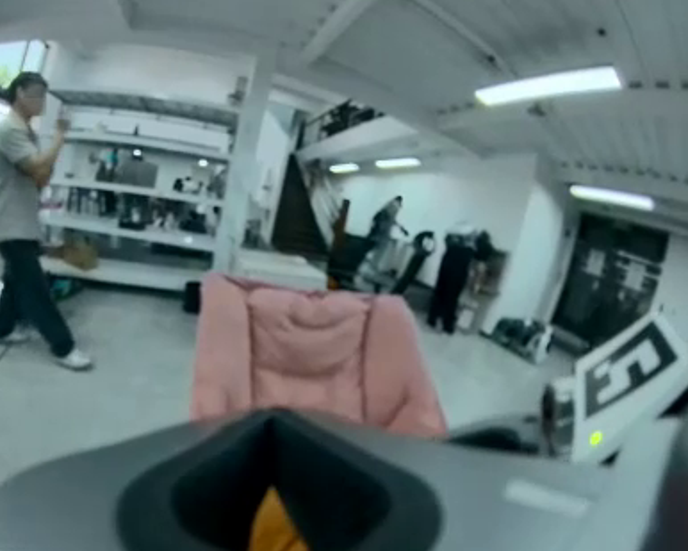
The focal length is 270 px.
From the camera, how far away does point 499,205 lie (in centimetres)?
387.5

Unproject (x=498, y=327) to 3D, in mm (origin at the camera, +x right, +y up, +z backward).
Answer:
(2259, -726, -3837)

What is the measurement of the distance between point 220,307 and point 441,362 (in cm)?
261.1

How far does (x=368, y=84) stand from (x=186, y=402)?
11.814ft

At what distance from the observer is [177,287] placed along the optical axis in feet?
6.90

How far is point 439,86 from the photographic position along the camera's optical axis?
9.040ft

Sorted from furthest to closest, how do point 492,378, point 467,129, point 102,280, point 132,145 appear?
point 467,129, point 492,378, point 102,280, point 132,145

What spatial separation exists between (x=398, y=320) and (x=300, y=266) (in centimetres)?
130.1

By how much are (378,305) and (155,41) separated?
125.50 inches

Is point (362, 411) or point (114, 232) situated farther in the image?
point (114, 232)

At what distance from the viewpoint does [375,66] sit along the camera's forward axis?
2.60m

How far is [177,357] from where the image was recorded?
1.46 meters

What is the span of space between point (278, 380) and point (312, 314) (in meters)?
0.20

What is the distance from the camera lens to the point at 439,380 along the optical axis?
91.58 inches

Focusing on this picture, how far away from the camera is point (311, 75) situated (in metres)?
2.55

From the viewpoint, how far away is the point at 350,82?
9.120 ft

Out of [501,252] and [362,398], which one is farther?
[501,252]

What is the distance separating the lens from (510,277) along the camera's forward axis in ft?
12.28

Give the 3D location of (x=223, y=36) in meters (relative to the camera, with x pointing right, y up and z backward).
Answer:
(-1.046, 2.466, -1.999)

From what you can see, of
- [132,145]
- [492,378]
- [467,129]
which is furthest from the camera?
[467,129]

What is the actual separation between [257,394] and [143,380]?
3.515 ft

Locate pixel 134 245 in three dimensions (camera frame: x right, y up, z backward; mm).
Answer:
(-2405, 373, -2489)

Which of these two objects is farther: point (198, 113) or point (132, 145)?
point (198, 113)
